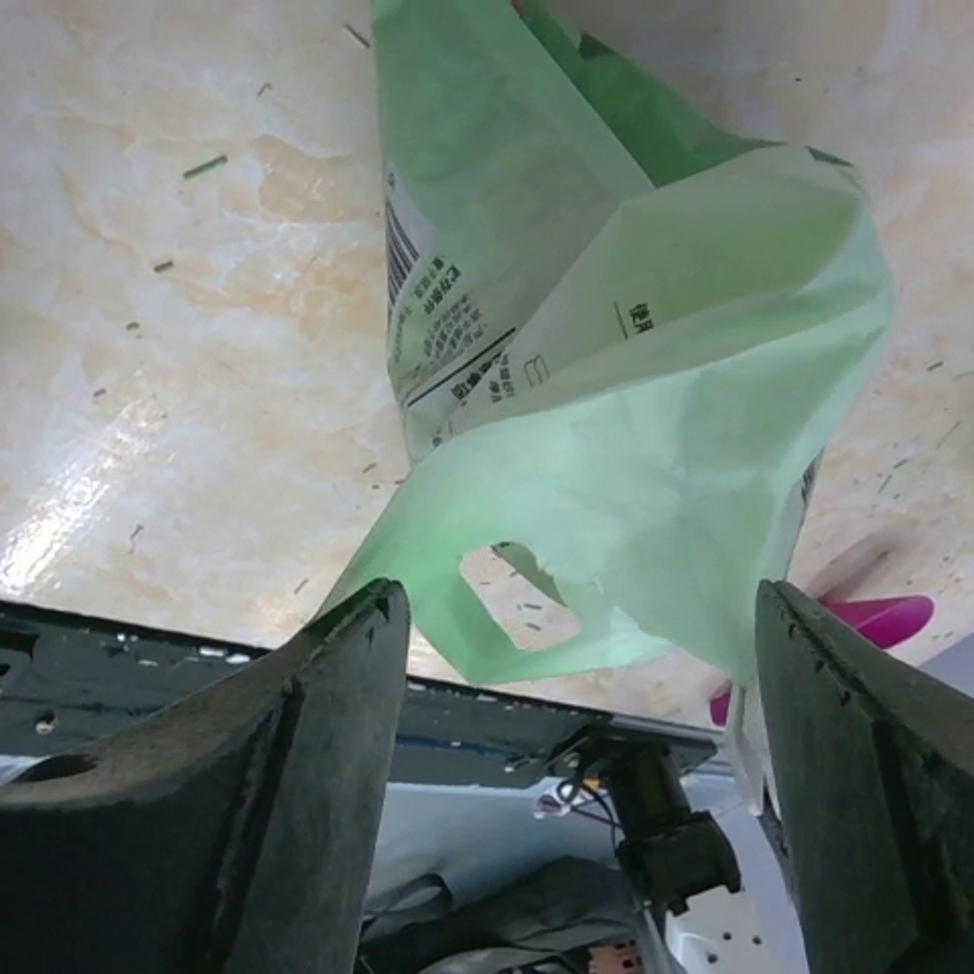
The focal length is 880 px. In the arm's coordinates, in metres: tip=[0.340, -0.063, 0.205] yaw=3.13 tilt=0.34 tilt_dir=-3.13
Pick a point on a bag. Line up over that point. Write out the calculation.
Bag: pixel (640, 315)
Spot straight below the gripper: (369, 98)
Error right in the picture ≈ 0.022 m
Error up in the picture ≈ 0.031 m (as if seen from straight overhead; perspective puts the point's pixel below the landing spot)
Picture right, in the arm's axes = (cos(yaw), sin(yaw)) = (cos(3.13), sin(3.13)) = (-1.000, 0.012)
Picture up, in the arm's axes = (-sin(yaw), cos(yaw)) = (-0.012, -1.000)
Move = error right × picture right + error up × picture up = 0.022 × (-1.000, 0.012) + 0.031 × (-0.012, -1.000) = (-0.022, -0.031) m
Goal = tip + move = (0.340, -0.063) + (-0.022, -0.031) = (0.318, -0.094) m
Length of the move = √((-0.022)² + (-0.031)²) = 0.038 m
Lined up before moving (within 0.02 m)? 0.038 ≥ 0.02, so no
